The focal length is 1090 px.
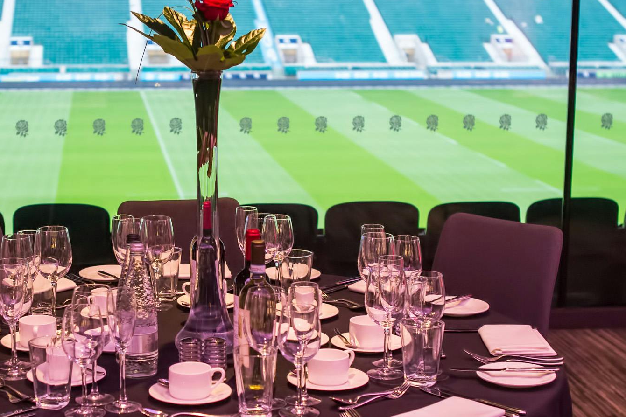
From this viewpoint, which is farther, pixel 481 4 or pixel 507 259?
pixel 481 4

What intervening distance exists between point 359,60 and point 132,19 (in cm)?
127

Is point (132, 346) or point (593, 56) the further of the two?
point (593, 56)

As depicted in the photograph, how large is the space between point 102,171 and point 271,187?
93cm

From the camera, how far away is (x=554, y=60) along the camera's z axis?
6049 millimetres

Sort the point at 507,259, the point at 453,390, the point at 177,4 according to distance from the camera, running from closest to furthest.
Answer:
the point at 453,390 < the point at 507,259 < the point at 177,4

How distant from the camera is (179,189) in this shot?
5917 millimetres

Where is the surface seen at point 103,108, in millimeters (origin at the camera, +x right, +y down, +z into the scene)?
(-1150, -550, 5896)

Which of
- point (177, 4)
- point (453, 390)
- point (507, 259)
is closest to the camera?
point (453, 390)

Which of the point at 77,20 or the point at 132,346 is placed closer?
the point at 132,346

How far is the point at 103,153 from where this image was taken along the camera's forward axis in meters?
5.87

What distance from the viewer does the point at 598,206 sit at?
6152 millimetres

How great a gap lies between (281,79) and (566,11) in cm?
155

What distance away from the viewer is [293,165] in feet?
19.8

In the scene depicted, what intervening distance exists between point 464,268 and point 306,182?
2.25 m

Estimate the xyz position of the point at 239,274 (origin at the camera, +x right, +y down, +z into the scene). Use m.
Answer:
(-0.22, 0.20, 3.26)

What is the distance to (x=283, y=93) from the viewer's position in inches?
240

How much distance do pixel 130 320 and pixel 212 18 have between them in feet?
2.41

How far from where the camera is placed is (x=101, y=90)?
591 centimetres

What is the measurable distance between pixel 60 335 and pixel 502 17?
4.22 m

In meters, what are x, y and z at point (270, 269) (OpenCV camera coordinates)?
(-0.13, 0.18, 3.27)

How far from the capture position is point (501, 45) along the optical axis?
612 cm

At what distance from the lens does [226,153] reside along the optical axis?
6.01 m
